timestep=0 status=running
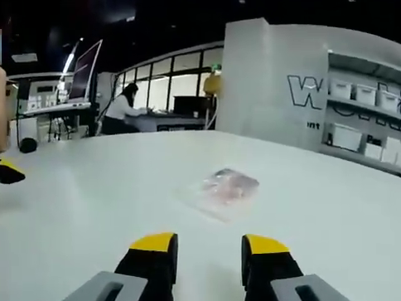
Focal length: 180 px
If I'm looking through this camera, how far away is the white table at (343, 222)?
0.6 feet
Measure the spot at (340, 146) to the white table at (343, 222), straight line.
6.9 feet
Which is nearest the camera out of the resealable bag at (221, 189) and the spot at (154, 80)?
the resealable bag at (221, 189)
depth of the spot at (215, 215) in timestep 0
0.7 feet
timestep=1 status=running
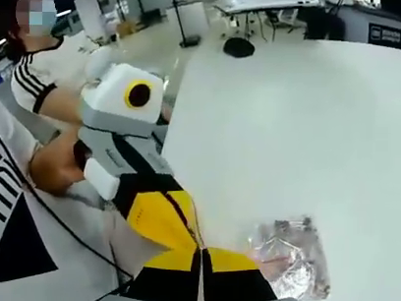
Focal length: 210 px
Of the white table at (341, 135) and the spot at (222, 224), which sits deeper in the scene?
the white table at (341, 135)
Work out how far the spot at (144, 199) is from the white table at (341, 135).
0.8 feet
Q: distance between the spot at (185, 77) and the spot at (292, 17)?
7.2 feet
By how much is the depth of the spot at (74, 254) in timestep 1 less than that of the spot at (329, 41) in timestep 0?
4.9 feet
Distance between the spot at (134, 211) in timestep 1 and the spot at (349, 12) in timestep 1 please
8.3 feet
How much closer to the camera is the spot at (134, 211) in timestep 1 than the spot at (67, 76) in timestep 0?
13.3 feet
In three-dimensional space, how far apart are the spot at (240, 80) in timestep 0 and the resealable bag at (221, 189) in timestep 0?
8.8 feet
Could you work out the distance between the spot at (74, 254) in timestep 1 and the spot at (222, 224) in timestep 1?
0.7 feet
